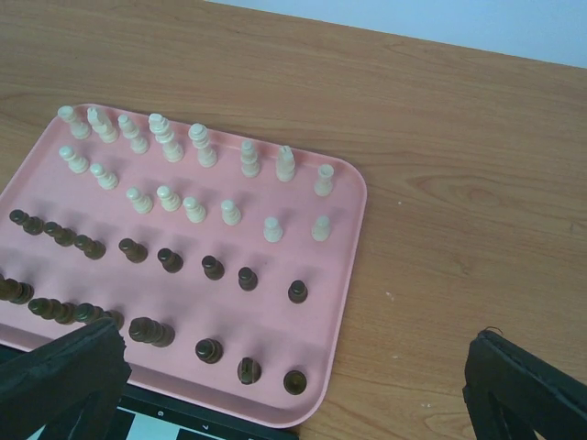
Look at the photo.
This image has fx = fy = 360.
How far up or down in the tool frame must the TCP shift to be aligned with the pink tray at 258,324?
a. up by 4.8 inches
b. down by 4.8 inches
b
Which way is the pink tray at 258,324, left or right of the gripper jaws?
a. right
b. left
b
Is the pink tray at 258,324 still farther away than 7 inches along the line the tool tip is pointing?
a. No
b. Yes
a
